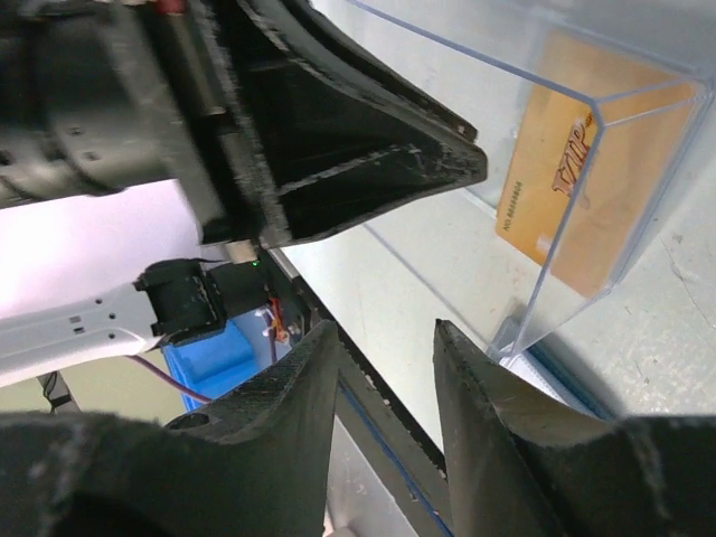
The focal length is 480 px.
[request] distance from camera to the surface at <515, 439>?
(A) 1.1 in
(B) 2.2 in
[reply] B
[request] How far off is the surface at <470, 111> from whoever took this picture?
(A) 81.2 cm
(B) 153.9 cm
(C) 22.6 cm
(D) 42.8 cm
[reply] C
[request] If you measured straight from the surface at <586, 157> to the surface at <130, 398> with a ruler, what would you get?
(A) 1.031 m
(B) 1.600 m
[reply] A
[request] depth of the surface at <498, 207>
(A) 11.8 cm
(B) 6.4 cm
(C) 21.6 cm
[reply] C
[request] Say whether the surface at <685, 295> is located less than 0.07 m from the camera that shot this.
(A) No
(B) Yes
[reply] A
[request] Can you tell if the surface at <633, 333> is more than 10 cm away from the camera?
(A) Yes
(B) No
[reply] A
